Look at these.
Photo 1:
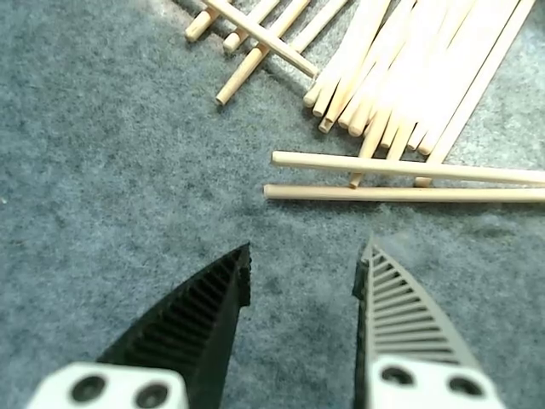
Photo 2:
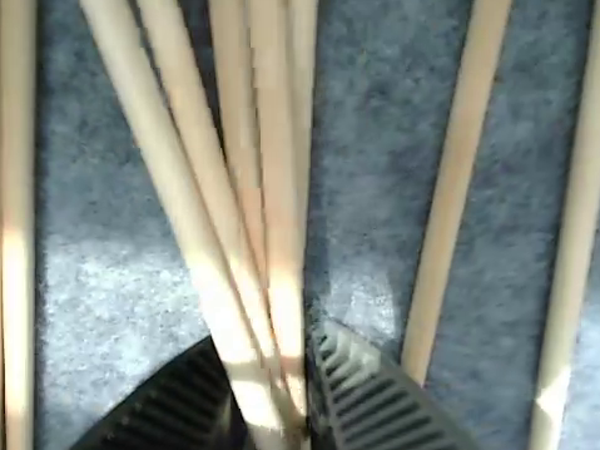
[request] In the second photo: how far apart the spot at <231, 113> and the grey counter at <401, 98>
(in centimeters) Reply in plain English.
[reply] The direct distance between the spot at <231, 113> and the grey counter at <401, 98> works out to 3.3 cm.
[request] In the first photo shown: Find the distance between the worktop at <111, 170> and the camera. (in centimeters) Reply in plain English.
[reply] The worktop at <111, 170> appears at a camera distance of 20.5 cm.
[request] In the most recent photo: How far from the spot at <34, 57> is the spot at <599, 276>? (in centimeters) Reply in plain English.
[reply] Between the spot at <599, 276> and the spot at <34, 57>, the distance is 12.4 cm.
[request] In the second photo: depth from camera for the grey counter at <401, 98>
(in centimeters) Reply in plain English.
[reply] The camera is separated from the grey counter at <401, 98> by 11.2 cm.
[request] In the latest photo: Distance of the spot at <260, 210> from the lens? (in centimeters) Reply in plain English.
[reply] The camera is separated from the spot at <260, 210> by 11.4 cm.
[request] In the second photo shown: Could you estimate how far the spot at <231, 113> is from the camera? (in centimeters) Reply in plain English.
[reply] The estimated depth of the spot at <231, 113> from the camera is 11.0 cm.
